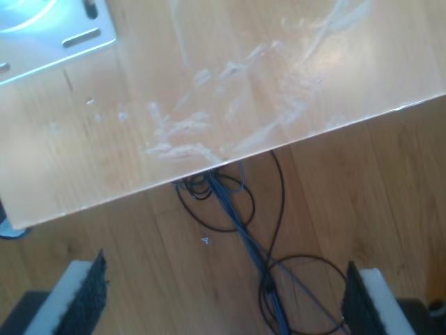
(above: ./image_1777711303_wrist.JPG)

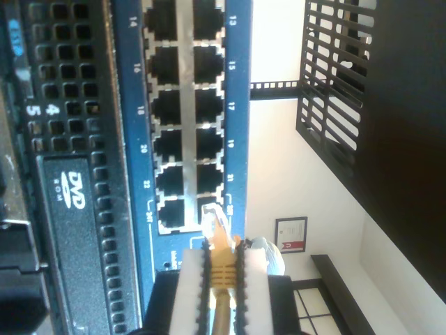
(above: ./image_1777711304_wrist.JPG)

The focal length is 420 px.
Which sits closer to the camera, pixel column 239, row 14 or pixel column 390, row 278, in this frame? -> pixel column 239, row 14
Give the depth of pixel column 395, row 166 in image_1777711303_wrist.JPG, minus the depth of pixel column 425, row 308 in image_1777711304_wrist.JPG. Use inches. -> -113.0 inches
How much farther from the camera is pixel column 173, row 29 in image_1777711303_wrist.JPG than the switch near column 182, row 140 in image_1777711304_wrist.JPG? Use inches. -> 6.7 inches
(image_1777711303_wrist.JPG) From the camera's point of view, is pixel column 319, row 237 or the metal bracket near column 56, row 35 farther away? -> pixel column 319, row 237
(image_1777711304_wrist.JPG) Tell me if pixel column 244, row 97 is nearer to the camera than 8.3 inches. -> yes
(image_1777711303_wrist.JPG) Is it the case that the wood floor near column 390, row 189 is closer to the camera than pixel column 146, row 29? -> no
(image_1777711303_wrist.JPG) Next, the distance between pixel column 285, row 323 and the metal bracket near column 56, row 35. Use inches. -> 30.2 inches
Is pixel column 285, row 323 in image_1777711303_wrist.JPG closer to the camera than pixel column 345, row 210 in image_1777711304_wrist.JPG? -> yes
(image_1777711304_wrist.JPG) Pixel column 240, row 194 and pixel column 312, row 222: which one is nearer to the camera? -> pixel column 240, row 194
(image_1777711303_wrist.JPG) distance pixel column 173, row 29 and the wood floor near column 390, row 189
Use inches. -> 26.4 inches
